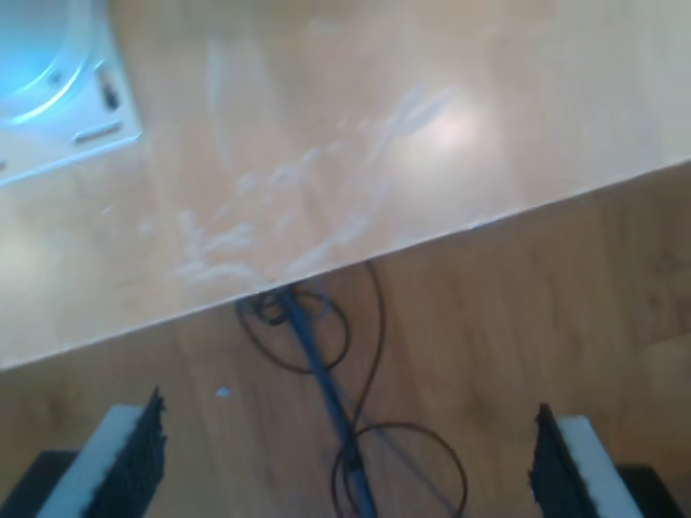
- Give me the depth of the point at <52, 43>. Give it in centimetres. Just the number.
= 39.0
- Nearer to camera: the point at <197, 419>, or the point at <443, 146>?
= point at <443, 146>
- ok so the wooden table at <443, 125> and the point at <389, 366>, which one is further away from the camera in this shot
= point at <389, 366>
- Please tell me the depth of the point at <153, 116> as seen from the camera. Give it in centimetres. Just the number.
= 41.6
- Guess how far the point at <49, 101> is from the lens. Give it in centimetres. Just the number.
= 39.8
